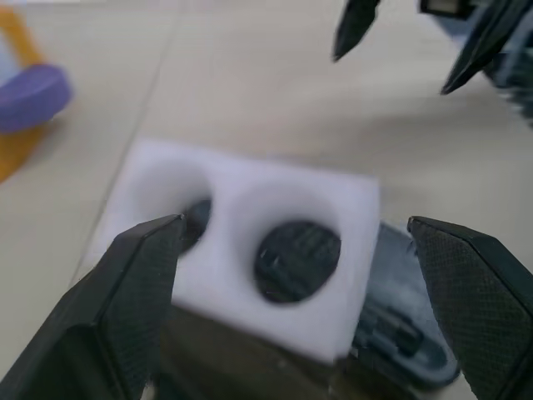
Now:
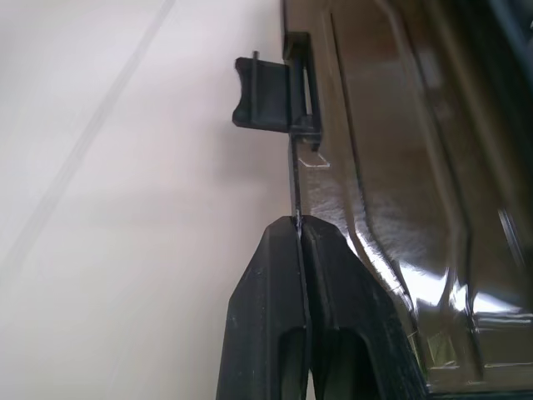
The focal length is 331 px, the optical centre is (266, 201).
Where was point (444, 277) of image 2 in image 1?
out of view
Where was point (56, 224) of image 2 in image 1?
out of view
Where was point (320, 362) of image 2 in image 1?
on the gripper
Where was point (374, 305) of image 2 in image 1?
on the gripper
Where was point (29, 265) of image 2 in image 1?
out of view
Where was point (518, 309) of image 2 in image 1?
out of view
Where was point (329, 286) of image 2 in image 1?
on the gripper
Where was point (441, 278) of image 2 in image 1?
out of view
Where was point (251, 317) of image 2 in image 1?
on the gripper
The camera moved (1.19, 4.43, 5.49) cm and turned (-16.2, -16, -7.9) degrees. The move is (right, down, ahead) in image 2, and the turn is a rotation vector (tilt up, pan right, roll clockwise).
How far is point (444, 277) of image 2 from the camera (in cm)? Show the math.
Match in image 1: out of view, so can't triangulate
Depth by eye ≈ 10.3 cm
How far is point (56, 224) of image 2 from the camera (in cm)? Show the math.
Match in image 1: out of view, so can't triangulate
Depth by eye ≈ 17.0 cm
